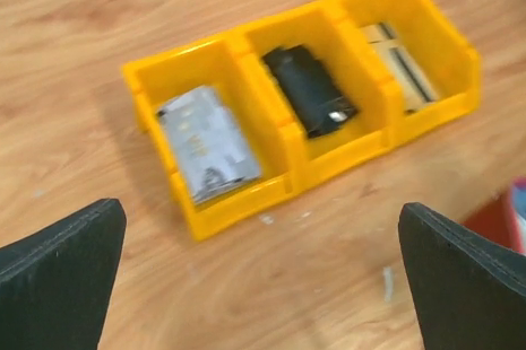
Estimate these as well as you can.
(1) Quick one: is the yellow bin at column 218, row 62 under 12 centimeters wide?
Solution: No.
